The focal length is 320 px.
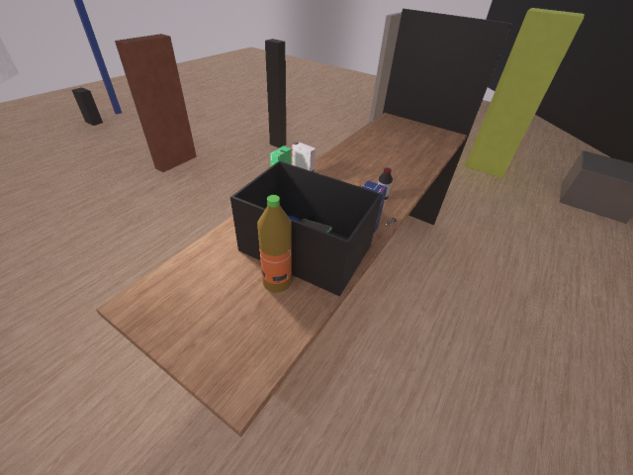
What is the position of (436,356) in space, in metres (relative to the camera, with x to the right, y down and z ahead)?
(0.595, 0.590, 1.579)

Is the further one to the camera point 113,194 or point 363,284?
point 113,194

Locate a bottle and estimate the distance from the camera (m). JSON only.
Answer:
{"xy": [275, 246], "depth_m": 0.832}

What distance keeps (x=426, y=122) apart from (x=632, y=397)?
1.73 meters

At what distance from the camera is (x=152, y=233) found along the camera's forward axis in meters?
2.14

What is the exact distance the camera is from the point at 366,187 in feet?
3.54

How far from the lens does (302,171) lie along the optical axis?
107.8 cm

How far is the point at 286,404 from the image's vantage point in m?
1.38

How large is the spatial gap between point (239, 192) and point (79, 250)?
64.00 inches

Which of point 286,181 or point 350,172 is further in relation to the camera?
point 350,172

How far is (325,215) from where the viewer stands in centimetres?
114.2

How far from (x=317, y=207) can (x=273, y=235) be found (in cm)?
36.7

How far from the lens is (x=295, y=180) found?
111.6 centimetres

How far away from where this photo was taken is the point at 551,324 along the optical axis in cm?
176.0

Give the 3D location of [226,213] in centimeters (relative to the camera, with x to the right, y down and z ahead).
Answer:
(-65.6, -17.7, 233.8)

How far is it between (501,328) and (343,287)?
1242 millimetres

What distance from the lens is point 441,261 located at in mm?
2079

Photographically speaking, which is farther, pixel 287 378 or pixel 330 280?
pixel 287 378
